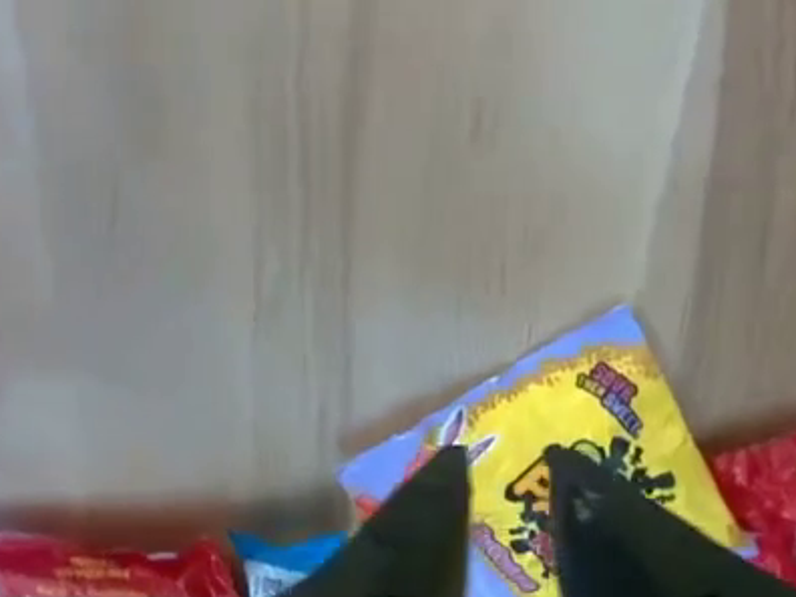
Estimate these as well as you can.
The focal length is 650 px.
How far forward, along the gripper's axis, is the red packet @ <17, 565> from the tips of the jaws in centimetres?
Answer:
4.6
Give the lateral move that would center the gripper on the yellow candy packet @ <583, 399>. Answer in centimetres. Positive means right.
Answer:
2.0
To get the tool pointing straight at the red packet @ <17, 565>, which way do I go and by how much in centimetres? Use signs: + is right and down.
Answer:
[-12.7, 5.2]
Guess how far the yellow candy packet @ <583, 399> is from the lens. Answer in centimetres.
Answer:
15.4
